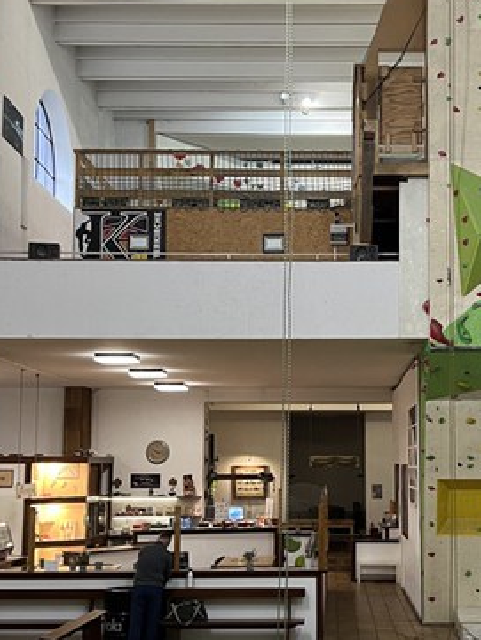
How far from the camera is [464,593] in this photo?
9236 millimetres

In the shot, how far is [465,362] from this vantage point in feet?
29.5

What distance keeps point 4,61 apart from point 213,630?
6.70 metres

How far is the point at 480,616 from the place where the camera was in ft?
29.1

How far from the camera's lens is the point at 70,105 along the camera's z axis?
48.3 ft

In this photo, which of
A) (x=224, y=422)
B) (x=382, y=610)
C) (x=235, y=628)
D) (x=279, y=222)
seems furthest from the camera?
(x=224, y=422)

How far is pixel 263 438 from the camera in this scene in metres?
19.0

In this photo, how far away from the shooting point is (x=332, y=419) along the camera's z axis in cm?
2127

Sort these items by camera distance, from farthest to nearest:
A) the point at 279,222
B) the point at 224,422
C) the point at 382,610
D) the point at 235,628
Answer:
the point at 224,422, the point at 279,222, the point at 382,610, the point at 235,628

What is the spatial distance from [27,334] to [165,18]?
257 inches

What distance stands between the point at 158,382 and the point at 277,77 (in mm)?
5506

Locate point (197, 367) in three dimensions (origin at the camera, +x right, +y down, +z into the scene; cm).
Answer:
(-50, 58, 1199)

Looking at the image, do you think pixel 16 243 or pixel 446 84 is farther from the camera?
pixel 16 243

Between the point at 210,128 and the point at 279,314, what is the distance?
942 centimetres

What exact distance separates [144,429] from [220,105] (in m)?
5.67

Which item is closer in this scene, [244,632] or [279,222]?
[244,632]

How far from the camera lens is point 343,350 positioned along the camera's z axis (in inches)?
397

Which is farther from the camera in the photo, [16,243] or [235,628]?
[16,243]

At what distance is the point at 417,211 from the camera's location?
925 centimetres

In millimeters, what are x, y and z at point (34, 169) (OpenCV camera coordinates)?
(-2507, -1838, 12537)

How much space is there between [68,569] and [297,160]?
8.55 m

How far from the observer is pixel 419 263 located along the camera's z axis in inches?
362

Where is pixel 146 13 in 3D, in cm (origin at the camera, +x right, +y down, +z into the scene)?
(-129, -426, 1421)
